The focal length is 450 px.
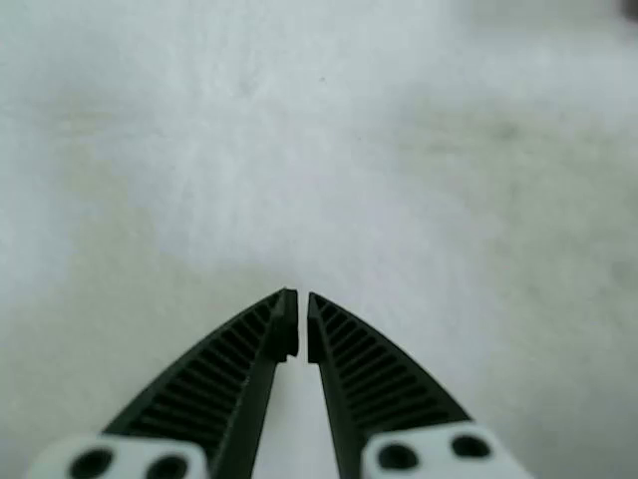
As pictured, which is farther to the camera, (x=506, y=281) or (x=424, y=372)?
(x=506, y=281)

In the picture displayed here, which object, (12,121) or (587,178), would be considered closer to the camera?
(587,178)

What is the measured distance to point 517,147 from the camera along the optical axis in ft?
0.529

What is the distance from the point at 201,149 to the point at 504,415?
14.2 cm

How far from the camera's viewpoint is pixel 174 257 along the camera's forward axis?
0.166 m

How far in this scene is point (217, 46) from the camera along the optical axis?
0.601 ft

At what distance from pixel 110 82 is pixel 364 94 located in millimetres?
104

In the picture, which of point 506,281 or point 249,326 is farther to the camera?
point 506,281

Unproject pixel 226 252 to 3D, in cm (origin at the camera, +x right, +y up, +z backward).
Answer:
(-3.4, -0.5, -16.5)

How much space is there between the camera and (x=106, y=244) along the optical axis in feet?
0.558

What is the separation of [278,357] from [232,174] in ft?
0.253

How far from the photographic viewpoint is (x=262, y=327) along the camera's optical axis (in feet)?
0.388

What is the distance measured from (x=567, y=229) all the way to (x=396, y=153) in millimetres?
64

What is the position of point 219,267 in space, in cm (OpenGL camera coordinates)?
(-3.7, -1.1, -16.4)

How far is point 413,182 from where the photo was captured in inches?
6.41

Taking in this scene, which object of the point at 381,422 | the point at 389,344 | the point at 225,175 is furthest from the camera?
the point at 225,175

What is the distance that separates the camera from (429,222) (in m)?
0.159

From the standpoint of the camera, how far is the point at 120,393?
0.518ft

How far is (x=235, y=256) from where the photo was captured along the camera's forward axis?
164mm

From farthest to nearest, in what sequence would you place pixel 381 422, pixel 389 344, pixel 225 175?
pixel 225 175 > pixel 389 344 > pixel 381 422

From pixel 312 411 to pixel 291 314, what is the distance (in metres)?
0.043

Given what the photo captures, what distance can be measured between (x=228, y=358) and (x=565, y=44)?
16.3 centimetres

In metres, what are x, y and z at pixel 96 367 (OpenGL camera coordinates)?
(-0.080, -0.046, -0.161)
